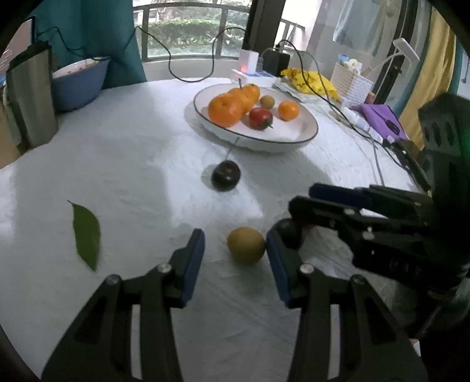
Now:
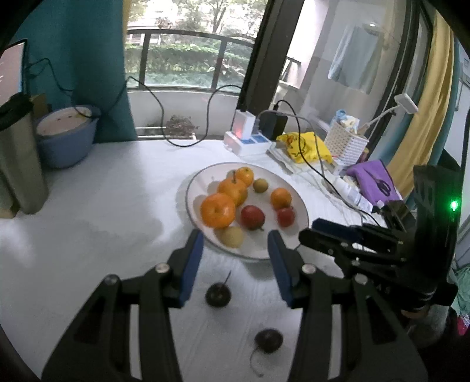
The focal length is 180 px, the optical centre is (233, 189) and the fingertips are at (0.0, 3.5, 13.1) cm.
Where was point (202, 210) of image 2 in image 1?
[210, 107]
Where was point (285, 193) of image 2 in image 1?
[293, 105]
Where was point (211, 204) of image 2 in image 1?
[218, 100]
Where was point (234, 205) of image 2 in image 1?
[242, 107]
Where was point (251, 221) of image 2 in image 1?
[259, 118]
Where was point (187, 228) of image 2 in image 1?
[195, 130]
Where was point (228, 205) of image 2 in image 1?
[236, 104]
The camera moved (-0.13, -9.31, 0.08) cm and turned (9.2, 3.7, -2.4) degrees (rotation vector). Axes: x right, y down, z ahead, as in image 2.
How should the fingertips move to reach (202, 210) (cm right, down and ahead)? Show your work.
Match in image 1: (210, 107)
Lens distortion: too large to triangulate
Depth ~ 21.2 cm
Right of the camera = (x - centre x) * depth / focal length = (202 - 233) * 21.2 / 180 = -3.7 cm
Down from the camera = (y - centre y) * depth / focal length = (210 - 189) * 21.2 / 180 = 2.5 cm
From the fingertips = (right, down, depth) - fingertips = (-3.7, 2.5, 21.2) - (0.0, 3.5, 13.1) = (-3.7, -1.0, 8.1) cm
If I closed now, would that point be between the fingertips? no
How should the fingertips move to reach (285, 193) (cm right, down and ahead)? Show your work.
Match in image 1: (293, 105)
Lens distortion: too large to triangulate
Depth ~ 26.7 cm
Right of the camera ~ 8.0 cm
Down from the camera ~ 0.6 cm
From the fingertips = (right, down, depth) - fingertips = (8.0, 0.6, 26.7) - (0.0, 3.5, 13.1) = (8.0, -2.9, 13.6) cm
If I closed now, would that point be between the fingertips? no
